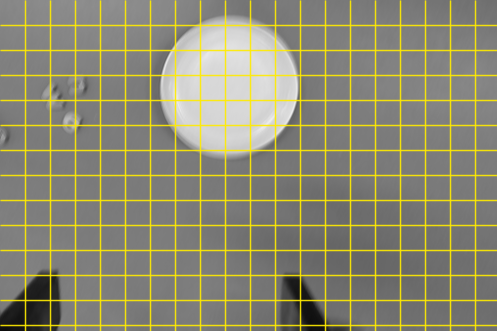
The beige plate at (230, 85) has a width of 20.1 cm.
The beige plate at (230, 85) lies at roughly 56.6 cm from the camera.
